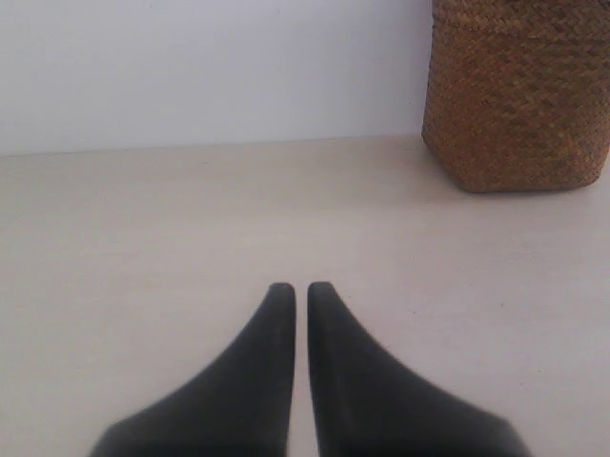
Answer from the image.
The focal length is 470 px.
**Measured from the camera, is the spot at pixel (460, 341) farther than the spot at pixel (596, 260)? (yes/no)**
No.

**How far is the spot at pixel (169, 258) from where the picture was taken? Give it in mm. Tell me briefly.**
Approximately 456 mm.

**What's the range from the camera to the spot at pixel (380, 200)? Give it in mm. Tell me briefly.**
The spot at pixel (380, 200) sits about 535 mm away.

**I'd like the distance from the camera to the spot at pixel (52, 416). Give it in mm. Tell me briefly.**
314 mm.

**What's the depth of the spot at pixel (510, 411) in this frame? Give it in mm. Tell me briefly.**
The camera is 305 mm from the spot at pixel (510, 411).

**camera to the spot at pixel (274, 157) distance pls
Give it in mm. Tell me briefly.**
I'd say 641 mm.

